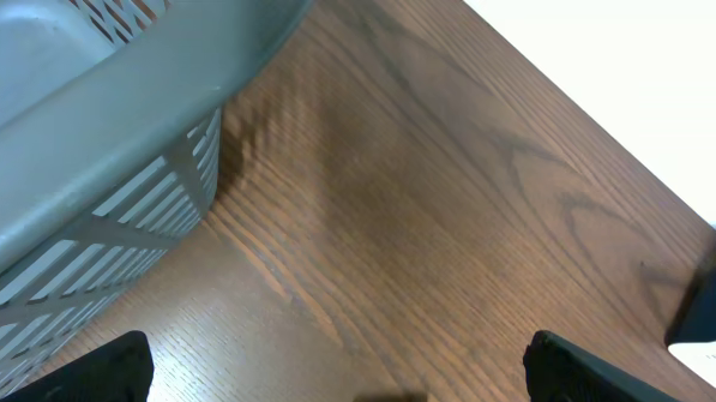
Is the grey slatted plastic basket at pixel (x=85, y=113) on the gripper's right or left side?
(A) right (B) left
B
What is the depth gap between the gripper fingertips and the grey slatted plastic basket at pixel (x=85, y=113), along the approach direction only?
0.4 inches.
